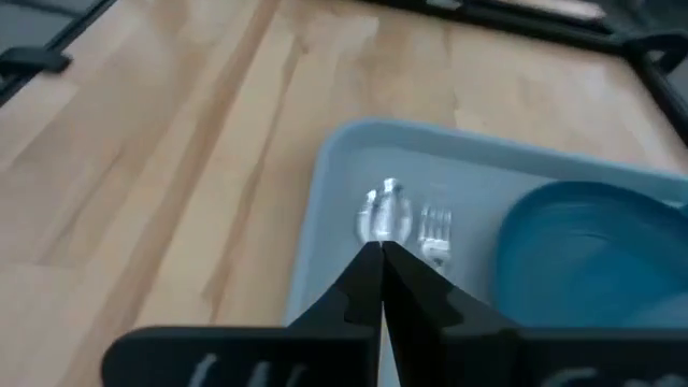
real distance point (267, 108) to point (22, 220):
8 inches
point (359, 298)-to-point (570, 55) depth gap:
17 inches
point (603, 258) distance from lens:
11 inches
